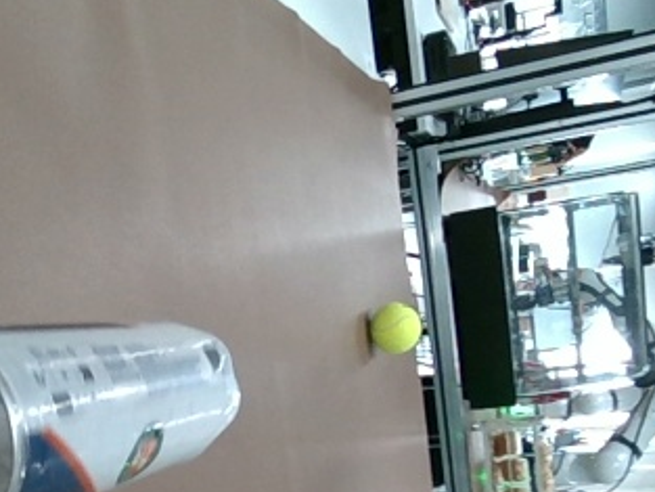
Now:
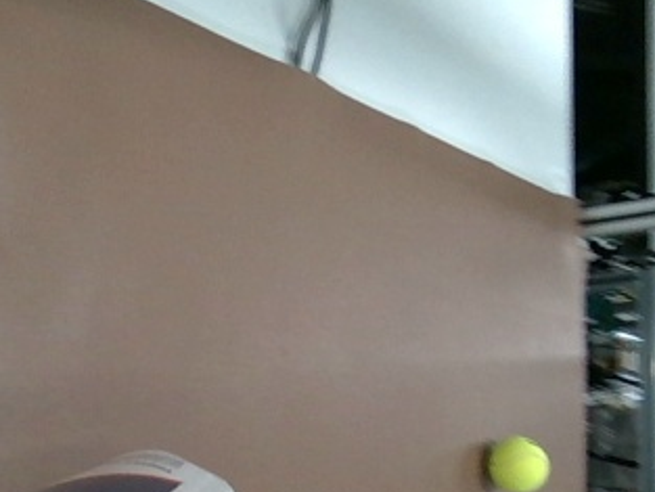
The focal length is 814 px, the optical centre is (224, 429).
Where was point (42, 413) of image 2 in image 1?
[132, 306]
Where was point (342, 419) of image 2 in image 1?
[293, 297]
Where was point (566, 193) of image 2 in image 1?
[378, 79]
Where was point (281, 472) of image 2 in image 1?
[269, 349]
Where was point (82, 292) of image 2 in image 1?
[137, 181]
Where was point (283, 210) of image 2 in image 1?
[237, 96]
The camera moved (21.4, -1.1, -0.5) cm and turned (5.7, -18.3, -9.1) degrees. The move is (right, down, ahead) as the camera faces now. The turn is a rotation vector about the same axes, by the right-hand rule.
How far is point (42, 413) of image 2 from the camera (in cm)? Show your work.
Match in image 1: (132, 306)
Lens distortion: small
With the camera's turn undone = (132, 306) rotated by (-5.7, 18.3, 9.1) degrees = (408, 395)
Disparity in x = 408 − 42 = 366 px
Pixels from centre = 408 − 224 = 184 px
Depth = (focal length × move right − pixels from centre × move ahead) / disparity = (814 × 21.4 − 184 × (-0.5)) / 366 = (17419.6 − (-92)) / 366 = 17511.6 / 366 = 47.8 cm
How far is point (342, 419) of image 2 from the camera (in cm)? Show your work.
Match in image 1: (293, 297)
Lens distortion: small
With the camera's turn undone = (293, 297) rotated by (-5.7, 18.3, 9.1) degrees = (584, 407)
Disparity in x = 584 − 342 = 242 px
Pixels from centre = 584 − 224 = 360 px
Depth = (focal length × move right − pixels from centre × move ahead) / disparity = (814 × 21.4 − 360 × (-0.5)) / 242 = (17419.6 − (-180)) / 242 = 17599.6 / 242 = 72.7 cm
